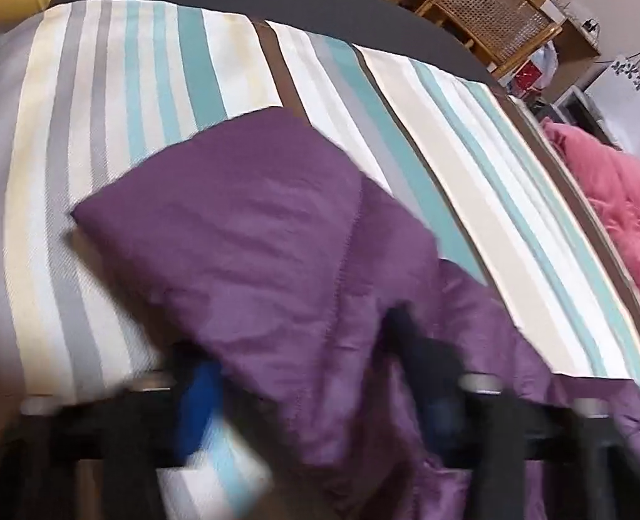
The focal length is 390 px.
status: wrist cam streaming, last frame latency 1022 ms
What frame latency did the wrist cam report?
The wrist cam reported a latency of 1022 ms.
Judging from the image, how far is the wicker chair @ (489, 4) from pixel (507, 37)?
13 cm
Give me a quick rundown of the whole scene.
A purple fabric item lies bunched up on a striped cloth surface, with dark gripper parts blurred along the bottom edge. In the background at the top right there's a wooden chair with a woven panel, some clutter and a pink fabric item.
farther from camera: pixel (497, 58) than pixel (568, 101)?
No
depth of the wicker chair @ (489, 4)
96 cm
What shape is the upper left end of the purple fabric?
It comes to a blunt, angular corner, like a folded flap.
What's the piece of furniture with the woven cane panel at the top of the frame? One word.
Chair
